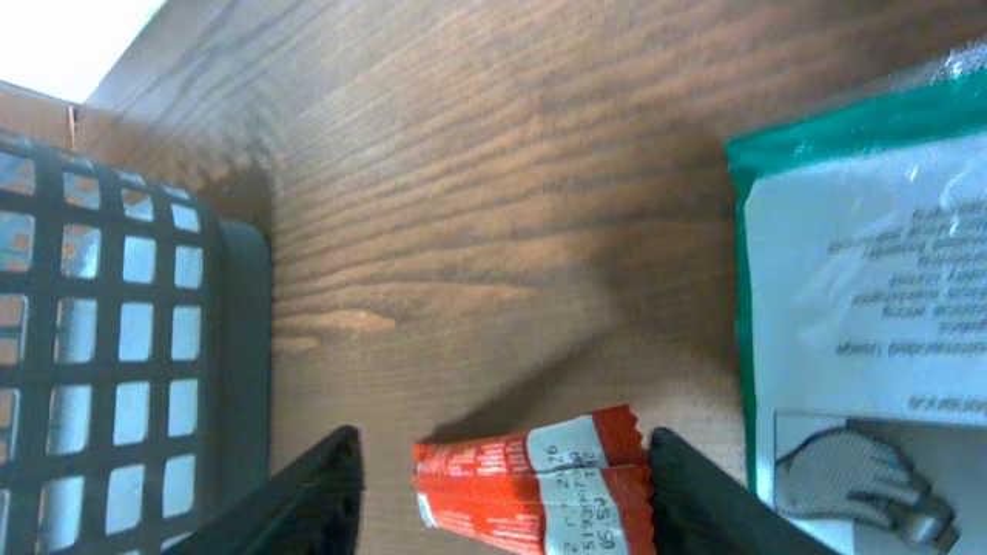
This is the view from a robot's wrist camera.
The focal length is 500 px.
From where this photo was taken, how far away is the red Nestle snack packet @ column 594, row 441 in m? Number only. 0.111
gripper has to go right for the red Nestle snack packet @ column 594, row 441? yes
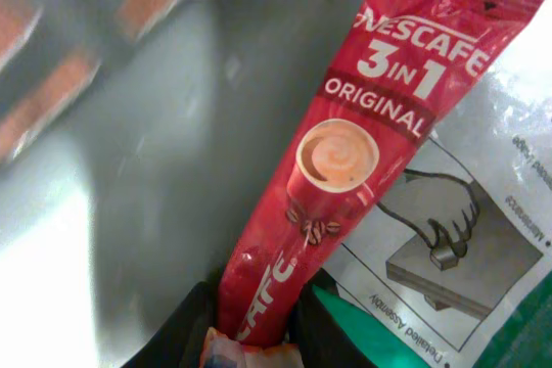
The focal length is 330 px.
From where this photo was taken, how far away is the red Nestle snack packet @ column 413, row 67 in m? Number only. 0.065
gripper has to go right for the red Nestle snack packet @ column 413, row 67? yes
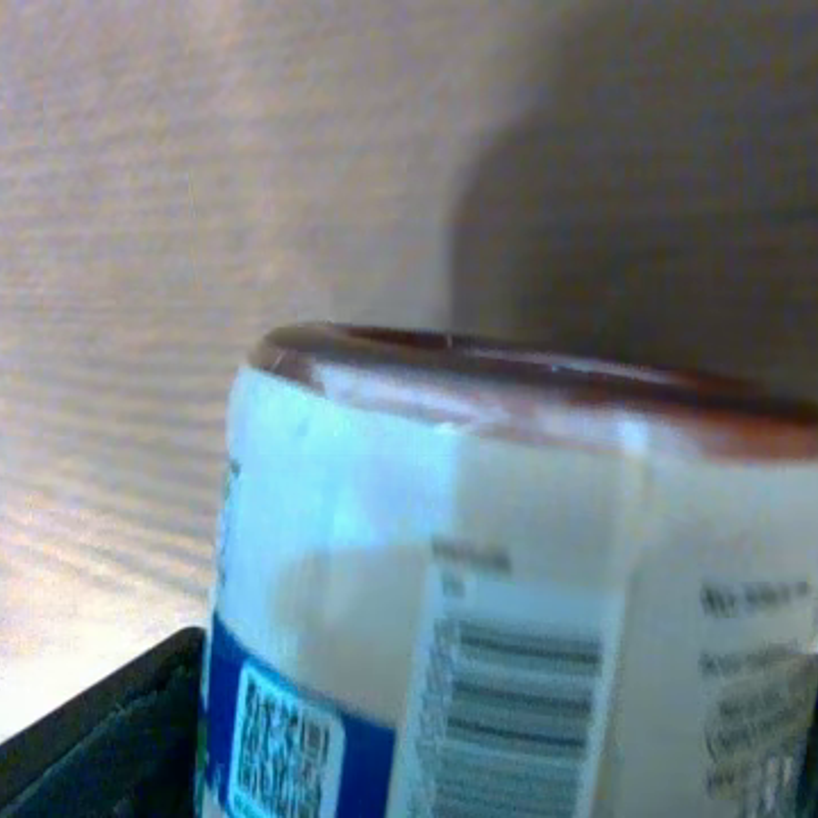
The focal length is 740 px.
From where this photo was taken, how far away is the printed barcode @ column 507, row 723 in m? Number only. 0.062
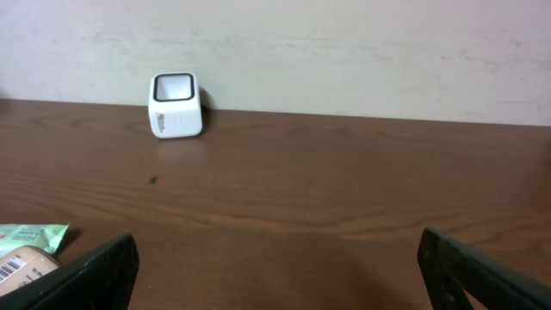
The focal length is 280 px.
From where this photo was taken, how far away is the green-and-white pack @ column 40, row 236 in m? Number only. 0.276
